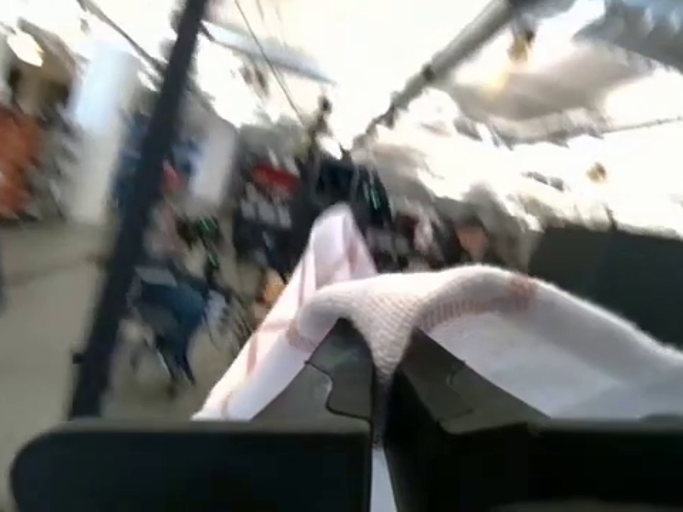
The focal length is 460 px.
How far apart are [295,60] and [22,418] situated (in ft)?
10.62

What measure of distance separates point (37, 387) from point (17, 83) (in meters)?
2.62

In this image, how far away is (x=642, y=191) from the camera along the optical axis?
13.187ft

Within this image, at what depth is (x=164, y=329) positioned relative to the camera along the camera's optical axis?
215.9 cm

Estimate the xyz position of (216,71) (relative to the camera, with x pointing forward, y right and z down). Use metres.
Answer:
(3.711, -1.015, -1.499)

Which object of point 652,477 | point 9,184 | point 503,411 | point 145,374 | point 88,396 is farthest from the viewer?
point 9,184

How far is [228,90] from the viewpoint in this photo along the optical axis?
3.81 meters

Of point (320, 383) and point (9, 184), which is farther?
point (9, 184)

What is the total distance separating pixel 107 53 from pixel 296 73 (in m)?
1.55

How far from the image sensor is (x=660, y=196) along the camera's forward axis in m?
3.97

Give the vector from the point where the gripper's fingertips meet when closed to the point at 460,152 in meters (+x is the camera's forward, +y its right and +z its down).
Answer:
(4.119, 1.066, -0.954)

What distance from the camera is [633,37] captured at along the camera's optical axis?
94.76 inches

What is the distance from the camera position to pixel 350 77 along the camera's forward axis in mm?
4025

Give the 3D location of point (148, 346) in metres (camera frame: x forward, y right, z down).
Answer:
(2.200, -0.938, 0.439)

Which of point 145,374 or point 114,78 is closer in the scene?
point 145,374

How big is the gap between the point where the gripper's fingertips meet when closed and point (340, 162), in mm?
394

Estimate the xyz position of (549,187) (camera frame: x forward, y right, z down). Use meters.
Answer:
(4.398, 1.952, -0.648)

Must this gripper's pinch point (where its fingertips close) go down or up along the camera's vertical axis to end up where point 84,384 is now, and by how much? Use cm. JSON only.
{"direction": "down", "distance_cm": 13.3}

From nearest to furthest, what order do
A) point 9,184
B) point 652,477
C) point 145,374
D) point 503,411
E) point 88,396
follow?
point 652,477
point 503,411
point 88,396
point 145,374
point 9,184

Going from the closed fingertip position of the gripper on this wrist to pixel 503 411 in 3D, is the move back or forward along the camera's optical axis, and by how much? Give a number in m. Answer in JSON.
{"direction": "back", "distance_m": 0.048}

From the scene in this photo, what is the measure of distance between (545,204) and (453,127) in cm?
116.4

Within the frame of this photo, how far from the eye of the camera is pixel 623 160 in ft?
13.07

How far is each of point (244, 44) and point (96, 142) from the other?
151.9 centimetres

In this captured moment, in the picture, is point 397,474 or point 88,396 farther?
point 88,396

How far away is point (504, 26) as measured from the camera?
2754 mm

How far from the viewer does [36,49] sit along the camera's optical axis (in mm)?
3397

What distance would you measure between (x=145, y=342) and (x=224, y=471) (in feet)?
7.85
